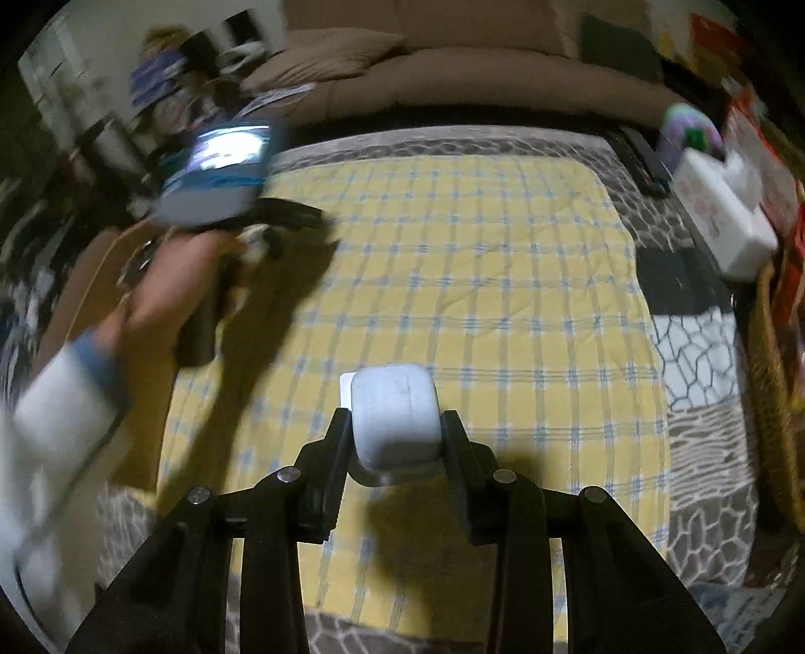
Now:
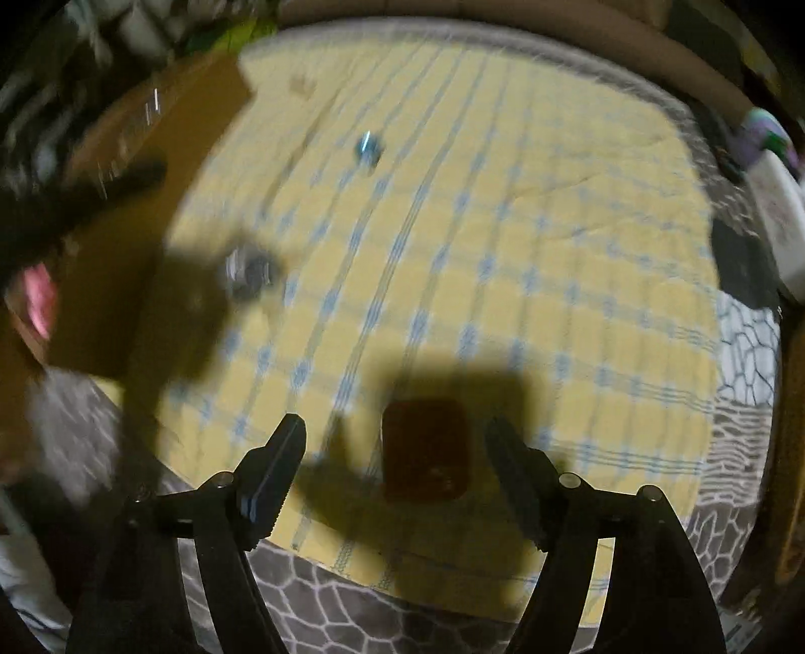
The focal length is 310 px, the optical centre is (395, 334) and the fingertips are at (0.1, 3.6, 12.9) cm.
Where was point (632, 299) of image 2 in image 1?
[559, 363]
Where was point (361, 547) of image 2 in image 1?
[370, 596]
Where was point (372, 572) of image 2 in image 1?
[382, 615]
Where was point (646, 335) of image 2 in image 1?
[578, 389]
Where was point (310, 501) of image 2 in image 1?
[325, 566]
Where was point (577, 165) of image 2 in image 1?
[501, 255]
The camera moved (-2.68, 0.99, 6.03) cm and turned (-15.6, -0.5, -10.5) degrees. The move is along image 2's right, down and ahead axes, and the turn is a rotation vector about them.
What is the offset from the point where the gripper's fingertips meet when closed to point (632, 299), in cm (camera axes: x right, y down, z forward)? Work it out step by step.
Match in image 1: (559, 363)
Lens distortion: too large to triangulate
Depth by eye ≈ 16.4 cm
Right of the camera ≈ 16.1 cm
Down from the camera ≈ -2.4 cm
From the fingertips = (right, down, depth) - fingertips = (16.1, -2.4, 16.4) - (0.1, 3.6, 12.9) = (16.0, -6.0, 3.5) cm
Between the fingers? no
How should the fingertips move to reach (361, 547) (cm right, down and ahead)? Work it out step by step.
Match in image 1: (370, 596)
Lens distortion: too large to triangulate
Depth by eye ≈ 14.7 cm
Right of the camera ≈ -1.9 cm
Down from the camera ≈ 12.3 cm
From the fingertips = (right, down, depth) - fingertips = (-1.9, 12.3, 14.7) - (0.1, 3.6, 12.9) = (-2.0, 8.7, 1.8) cm
Between the fingers? no
